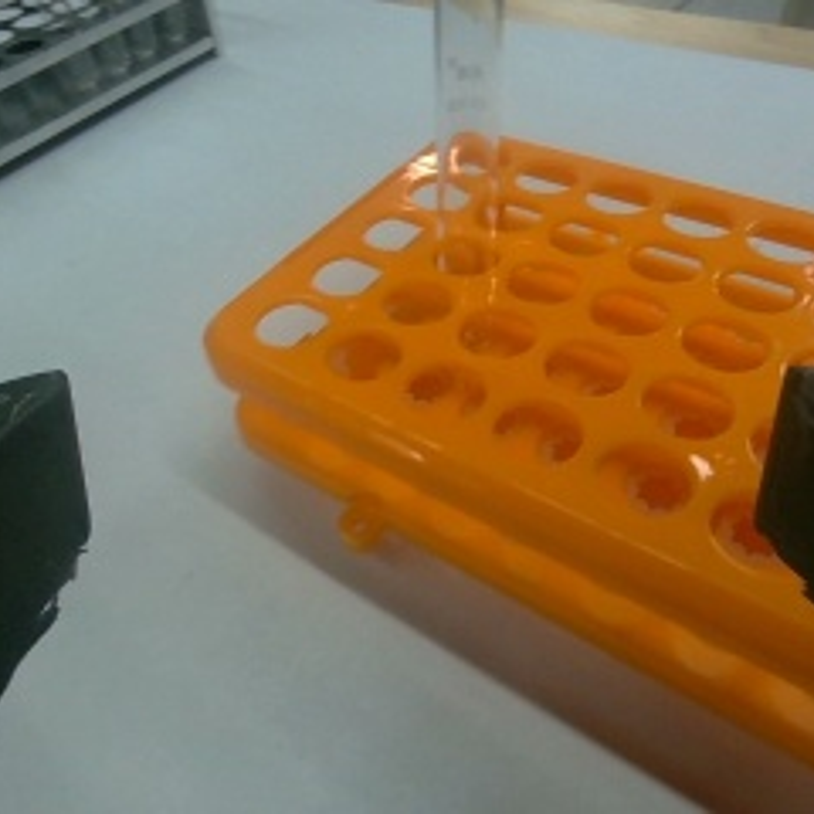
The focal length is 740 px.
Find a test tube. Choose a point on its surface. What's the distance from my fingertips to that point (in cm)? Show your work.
Where the fingertips would meet: at (426, 449), depth ~ 11.2 cm
Test tube: at (473, 52), depth ~ 16.3 cm
Forward = object depth - fingertip depth = 16.3 - 11.2 = 5.1 cm
Right of the fingertips ~ 1.4 cm
Down from the fingertips ~ -8.5 cm
Straight-line distance = sqrt(forward**2 + right**2 + down**2) = sqrt(5.1**2 + 1.4**2 + (-8.5)**2) = 10.0 cm
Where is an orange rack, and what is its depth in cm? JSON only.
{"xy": [520, 401], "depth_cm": 15.6}
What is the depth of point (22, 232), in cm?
31.5
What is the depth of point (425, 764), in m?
0.156
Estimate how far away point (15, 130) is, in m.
0.347
